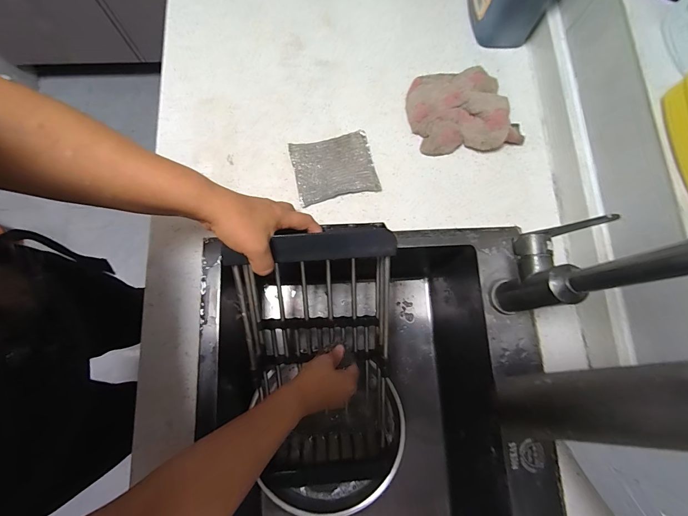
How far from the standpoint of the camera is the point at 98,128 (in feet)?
0.899

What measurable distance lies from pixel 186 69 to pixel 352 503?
2.293 feet

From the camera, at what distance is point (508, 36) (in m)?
0.501

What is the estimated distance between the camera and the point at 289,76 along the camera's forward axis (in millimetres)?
482

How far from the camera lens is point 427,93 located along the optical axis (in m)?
0.473

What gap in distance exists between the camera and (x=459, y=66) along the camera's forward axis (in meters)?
0.507

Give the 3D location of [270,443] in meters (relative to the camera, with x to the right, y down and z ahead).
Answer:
(-0.078, 0.195, 0.346)

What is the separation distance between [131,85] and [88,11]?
0.973 ft

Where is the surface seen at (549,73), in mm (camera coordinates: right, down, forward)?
(322, -289, 514)

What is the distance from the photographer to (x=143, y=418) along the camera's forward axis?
38.4 cm

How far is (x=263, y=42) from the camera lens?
0.492 m

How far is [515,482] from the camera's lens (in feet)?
1.333

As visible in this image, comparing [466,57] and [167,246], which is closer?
[167,246]

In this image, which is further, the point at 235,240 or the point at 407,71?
the point at 407,71

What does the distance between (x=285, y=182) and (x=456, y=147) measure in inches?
9.89

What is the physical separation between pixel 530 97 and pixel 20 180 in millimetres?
635

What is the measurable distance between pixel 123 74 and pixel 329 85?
1238 mm

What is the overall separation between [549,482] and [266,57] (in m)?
0.687

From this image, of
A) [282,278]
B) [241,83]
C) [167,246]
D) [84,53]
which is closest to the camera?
[167,246]

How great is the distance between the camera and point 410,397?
59.2cm

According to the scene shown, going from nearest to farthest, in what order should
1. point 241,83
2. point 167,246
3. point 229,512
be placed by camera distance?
1. point 229,512
2. point 167,246
3. point 241,83

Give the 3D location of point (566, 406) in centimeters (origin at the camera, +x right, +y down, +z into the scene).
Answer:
(7.6, 5.1, 11.2)

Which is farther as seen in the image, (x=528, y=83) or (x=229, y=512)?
(x=528, y=83)
